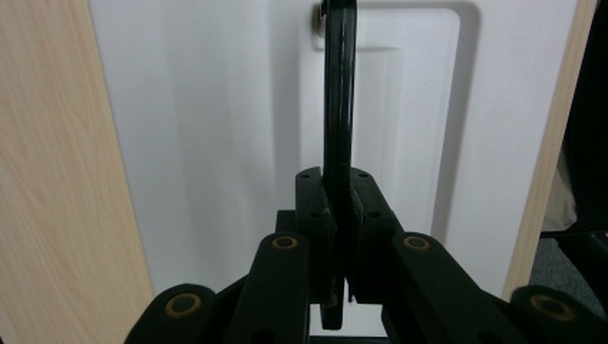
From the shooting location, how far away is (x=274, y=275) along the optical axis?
64mm

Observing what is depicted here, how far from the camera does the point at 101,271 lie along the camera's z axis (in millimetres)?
338

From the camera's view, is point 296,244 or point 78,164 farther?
point 78,164

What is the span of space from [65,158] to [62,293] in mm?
168

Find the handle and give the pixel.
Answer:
(339, 92)

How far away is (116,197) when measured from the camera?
0.305 m

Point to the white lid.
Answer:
[215, 144]

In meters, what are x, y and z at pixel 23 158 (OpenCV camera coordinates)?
(-0.267, -0.013, 0.294)

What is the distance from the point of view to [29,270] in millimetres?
341

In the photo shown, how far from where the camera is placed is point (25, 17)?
9.85 inches

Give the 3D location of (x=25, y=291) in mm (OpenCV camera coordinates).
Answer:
(-317, 136, 352)

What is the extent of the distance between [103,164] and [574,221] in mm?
546

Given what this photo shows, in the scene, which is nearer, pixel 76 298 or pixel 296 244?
pixel 296 244

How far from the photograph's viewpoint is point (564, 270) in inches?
41.50

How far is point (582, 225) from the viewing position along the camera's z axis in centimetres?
40.1

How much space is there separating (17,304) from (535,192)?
0.567 m

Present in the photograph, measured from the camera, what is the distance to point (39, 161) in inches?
11.58

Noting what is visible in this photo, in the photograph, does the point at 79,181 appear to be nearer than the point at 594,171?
Yes

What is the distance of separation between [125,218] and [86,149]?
0.248 feet
